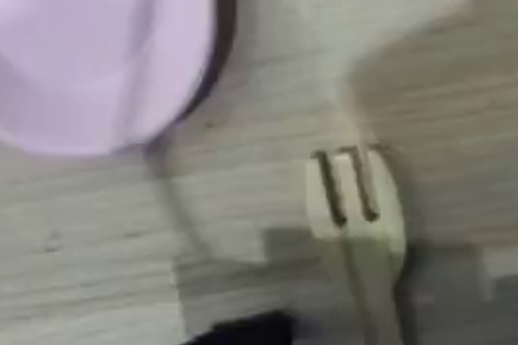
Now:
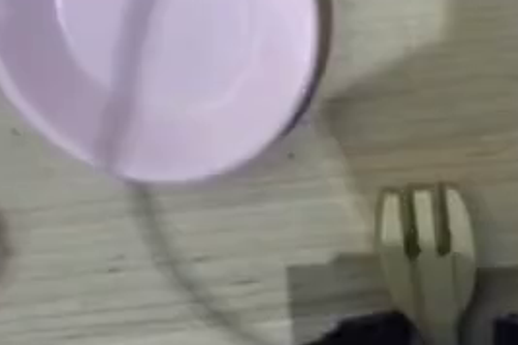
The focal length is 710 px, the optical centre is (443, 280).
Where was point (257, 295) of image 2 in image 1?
[193, 269]
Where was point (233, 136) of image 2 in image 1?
[144, 107]
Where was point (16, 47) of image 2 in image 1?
out of view
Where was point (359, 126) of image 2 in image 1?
[276, 91]
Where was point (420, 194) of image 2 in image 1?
[340, 157]
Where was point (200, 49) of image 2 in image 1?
[103, 19]
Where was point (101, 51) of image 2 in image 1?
[7, 27]
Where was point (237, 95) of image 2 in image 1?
[144, 65]
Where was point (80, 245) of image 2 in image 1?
[14, 226]
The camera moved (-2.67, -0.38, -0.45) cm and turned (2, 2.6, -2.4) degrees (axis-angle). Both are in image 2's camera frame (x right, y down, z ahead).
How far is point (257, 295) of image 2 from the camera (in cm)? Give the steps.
Match in image 1: (193, 269)
Lens distortion: small
With the camera's turn undone = (193, 269) rotated by (-2, -2.6, 2.4) degrees = (156, 282)
Shift in x = 156 - 257 = -101 px
Pixels from centre = 156 - 443 = -287 px
Depth = (focal length * move right - pixels from centre * move ahead) / shift = (710 * (-2.67) - (-287) * (-0.45)) / (-101) = (-1895.7 - 129.15) / (-101) = -2024.85 / (-101) = 20.0 cm
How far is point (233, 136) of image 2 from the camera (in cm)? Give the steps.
Match in image 1: (144, 107)
Lens distortion: small
With the camera's turn undone = (144, 107) rotated by (-2, -2.6, 2.4) degrees = (115, 117)
Shift in x = 115 - 233 = -118 px
Pixels from centre = 115 - 443 = -328 px
Depth = (focal length * move right - pixels from centre * move ahead) / shift = (710 * (-2.67) - (-328) * (-0.45)) / (-118) = (-1895.7 - 147.6) / (-118) = -2043.3 / (-118) = 17.3 cm
